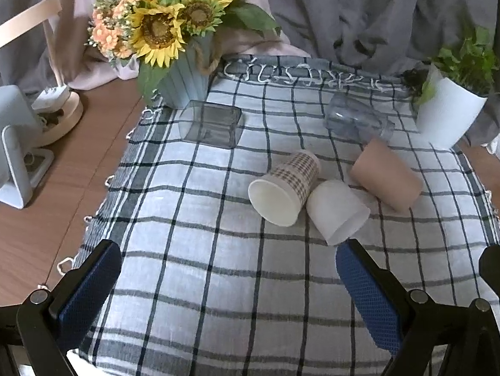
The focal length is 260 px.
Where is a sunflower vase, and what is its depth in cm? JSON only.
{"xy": [185, 83], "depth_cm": 46.6}
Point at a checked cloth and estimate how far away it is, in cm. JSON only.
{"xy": [225, 303], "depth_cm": 27.3}
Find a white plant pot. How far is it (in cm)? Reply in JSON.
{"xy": [446, 116], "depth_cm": 36.6}
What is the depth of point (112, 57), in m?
0.339
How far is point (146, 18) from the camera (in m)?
0.315
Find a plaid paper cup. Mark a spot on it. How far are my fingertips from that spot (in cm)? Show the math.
Where the fingertips would meet: at (227, 234), depth ≈ 13.1 cm
Plaid paper cup: at (277, 195), depth ≈ 30.5 cm
Ahead = object depth − fingertip depth = 30.5 − 13.1 = 17.4 cm
Right of the fingertips ≈ 5.9 cm
Down from the fingertips ≈ 0.0 cm
Straight-line distance = √(ahead² + right² + down²) = √(17.4² + 5.9² + 0.0²) = 18.4 cm
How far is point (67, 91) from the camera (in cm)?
53.3
